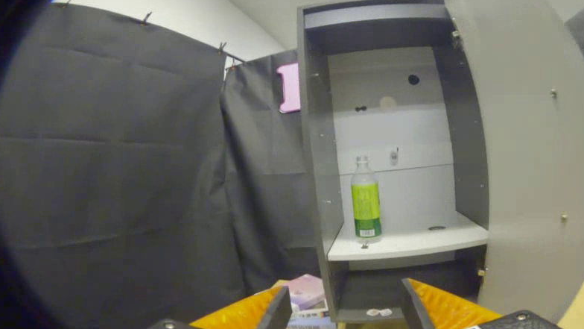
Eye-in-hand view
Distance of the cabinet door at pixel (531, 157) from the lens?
Around 21.2 cm.
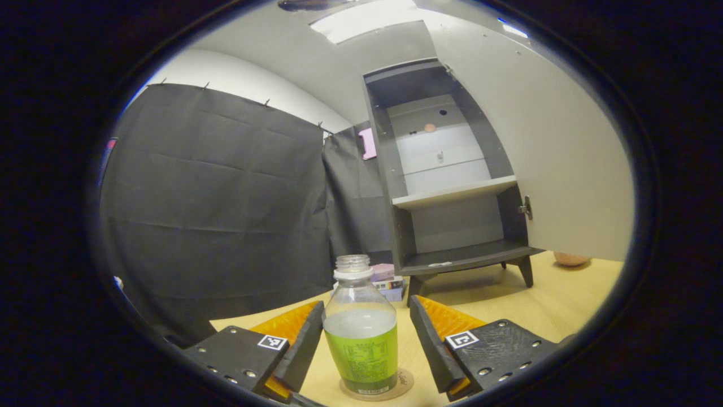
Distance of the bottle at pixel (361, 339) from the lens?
Around 9.8 cm.
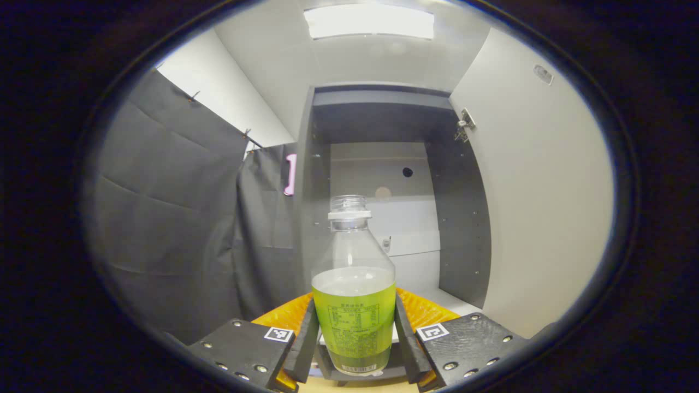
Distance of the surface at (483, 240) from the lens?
Around 28.8 cm.
